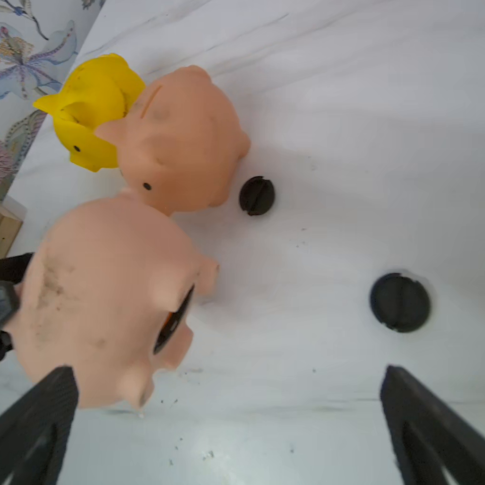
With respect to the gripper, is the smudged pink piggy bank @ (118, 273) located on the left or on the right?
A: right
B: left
B: left
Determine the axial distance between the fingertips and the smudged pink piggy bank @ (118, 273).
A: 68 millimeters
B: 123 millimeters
A: 68 millimeters
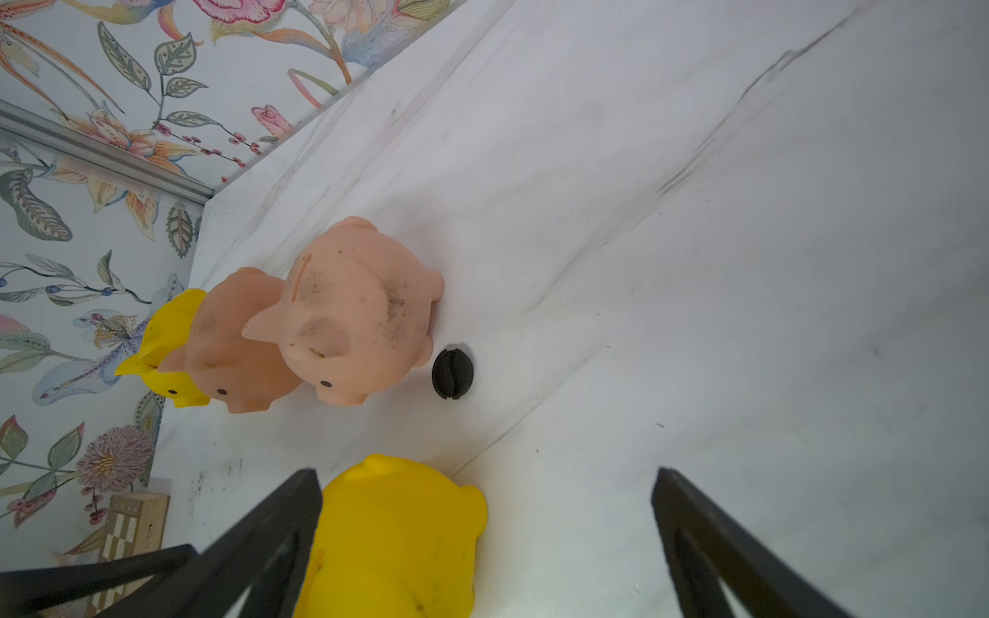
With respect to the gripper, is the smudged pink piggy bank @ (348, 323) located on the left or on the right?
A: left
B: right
A: left
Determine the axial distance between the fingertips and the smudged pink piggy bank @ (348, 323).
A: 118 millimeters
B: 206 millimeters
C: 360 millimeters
A: 118 millimeters
